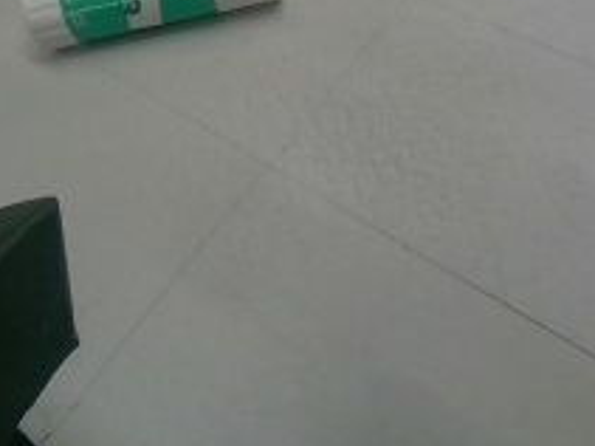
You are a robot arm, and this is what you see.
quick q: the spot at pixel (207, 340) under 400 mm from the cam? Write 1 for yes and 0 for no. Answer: 1
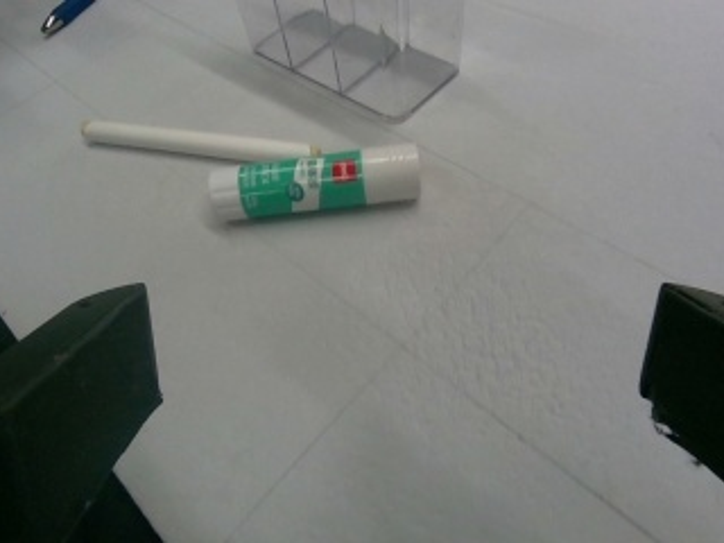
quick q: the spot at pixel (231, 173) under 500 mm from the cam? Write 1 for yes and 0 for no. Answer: 1
